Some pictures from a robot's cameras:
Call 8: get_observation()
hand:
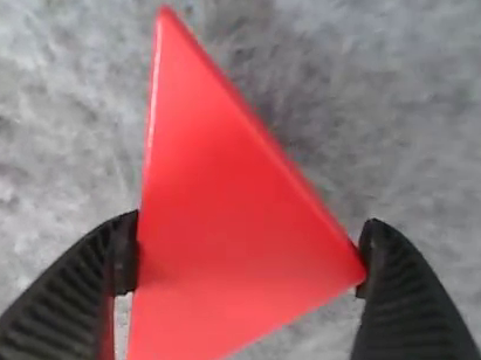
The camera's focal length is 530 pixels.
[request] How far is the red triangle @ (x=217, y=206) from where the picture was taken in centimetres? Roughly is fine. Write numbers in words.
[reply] Eleven centimetres.
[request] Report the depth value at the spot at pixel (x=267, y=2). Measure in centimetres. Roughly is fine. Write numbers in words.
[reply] Eleven centimetres.
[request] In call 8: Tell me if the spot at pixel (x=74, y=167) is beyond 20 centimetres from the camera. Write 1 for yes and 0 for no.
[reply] 0
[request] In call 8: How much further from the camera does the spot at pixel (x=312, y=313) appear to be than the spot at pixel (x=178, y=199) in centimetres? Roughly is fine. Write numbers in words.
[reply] Four centimetres.
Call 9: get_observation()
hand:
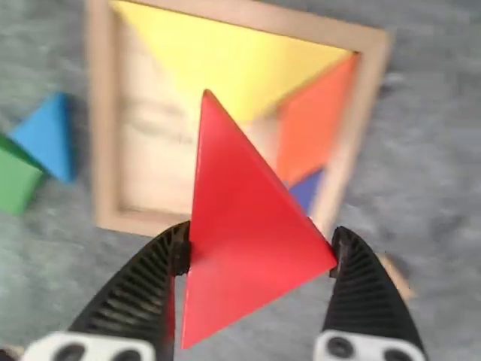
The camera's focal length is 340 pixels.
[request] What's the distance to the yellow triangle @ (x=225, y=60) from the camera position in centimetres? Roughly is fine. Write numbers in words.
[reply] Fifteen centimetres.
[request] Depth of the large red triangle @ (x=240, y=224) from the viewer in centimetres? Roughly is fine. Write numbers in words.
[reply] Eleven centimetres.
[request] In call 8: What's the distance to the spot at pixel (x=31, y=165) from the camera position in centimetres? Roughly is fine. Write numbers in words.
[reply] Twelve centimetres.
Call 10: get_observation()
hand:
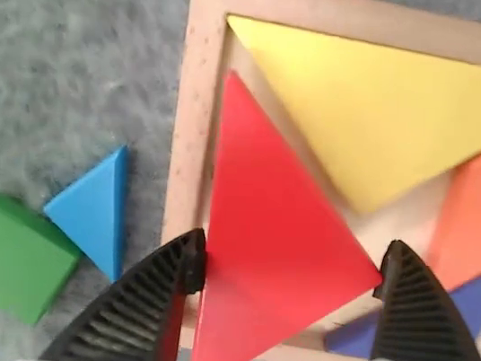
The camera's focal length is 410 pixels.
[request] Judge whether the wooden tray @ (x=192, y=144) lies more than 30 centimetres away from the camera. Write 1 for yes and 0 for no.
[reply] 0
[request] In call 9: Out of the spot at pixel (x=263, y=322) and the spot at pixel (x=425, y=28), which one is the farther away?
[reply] The spot at pixel (x=263, y=322).
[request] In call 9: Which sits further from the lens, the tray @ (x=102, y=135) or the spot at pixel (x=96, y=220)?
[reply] The spot at pixel (x=96, y=220).
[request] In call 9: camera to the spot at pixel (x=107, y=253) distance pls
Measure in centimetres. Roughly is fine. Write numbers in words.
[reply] Twenty-one centimetres.
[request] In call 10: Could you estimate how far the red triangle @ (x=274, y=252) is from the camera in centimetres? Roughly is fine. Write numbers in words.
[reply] Eleven centimetres.
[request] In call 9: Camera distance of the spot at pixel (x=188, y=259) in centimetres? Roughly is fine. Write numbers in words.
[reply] Eleven centimetres.
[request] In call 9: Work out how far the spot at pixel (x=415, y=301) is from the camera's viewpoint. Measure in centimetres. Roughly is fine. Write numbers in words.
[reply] Twenty-one centimetres.
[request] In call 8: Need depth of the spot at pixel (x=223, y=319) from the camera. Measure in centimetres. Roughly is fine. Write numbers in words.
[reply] Twelve centimetres.
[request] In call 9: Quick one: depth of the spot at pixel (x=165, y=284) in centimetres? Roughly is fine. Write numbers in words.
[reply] Nine centimetres.
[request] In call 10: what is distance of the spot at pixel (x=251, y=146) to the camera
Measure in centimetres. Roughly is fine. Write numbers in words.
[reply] Ten centimetres.
